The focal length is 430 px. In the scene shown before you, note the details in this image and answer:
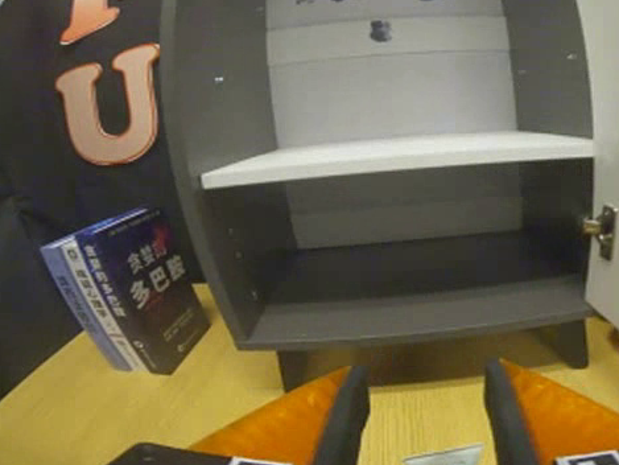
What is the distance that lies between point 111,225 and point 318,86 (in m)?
0.389

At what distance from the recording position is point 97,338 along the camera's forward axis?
23.62 inches

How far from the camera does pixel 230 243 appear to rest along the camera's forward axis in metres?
0.480

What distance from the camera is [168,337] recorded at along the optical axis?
64.1 centimetres

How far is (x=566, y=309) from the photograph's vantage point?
422 mm

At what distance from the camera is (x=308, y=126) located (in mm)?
671

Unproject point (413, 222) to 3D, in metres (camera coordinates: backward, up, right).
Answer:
(-0.727, 0.019, 0.178)

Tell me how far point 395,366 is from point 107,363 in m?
0.483

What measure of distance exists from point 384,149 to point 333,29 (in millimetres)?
300

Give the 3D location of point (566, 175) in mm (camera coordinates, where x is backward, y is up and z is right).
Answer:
(-456, 82, 310)

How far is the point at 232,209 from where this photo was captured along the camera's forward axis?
1.636 feet

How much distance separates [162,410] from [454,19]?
783 mm

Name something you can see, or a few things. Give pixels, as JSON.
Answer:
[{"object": "table", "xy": [31, 439]}]

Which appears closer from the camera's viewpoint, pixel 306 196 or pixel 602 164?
pixel 602 164

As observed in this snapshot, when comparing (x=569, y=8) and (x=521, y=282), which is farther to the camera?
(x=521, y=282)

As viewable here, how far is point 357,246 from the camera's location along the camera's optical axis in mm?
738

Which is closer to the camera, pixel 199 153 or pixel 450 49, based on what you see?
pixel 199 153

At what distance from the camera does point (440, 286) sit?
54.7 centimetres
